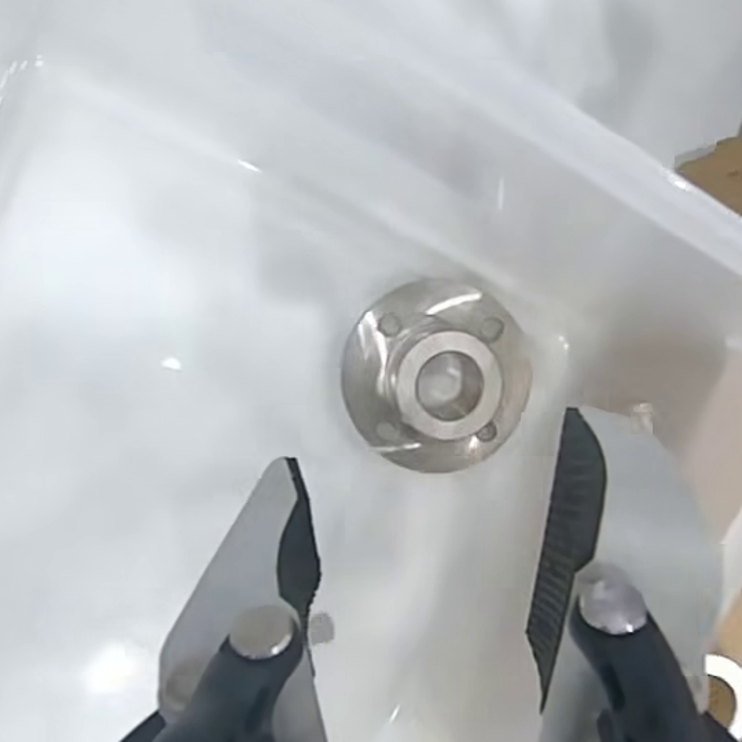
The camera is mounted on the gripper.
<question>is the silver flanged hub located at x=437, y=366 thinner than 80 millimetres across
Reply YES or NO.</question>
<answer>YES.</answer>
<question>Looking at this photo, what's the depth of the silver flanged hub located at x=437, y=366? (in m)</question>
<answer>The camera is 0.207 metres from the silver flanged hub located at x=437, y=366.</answer>
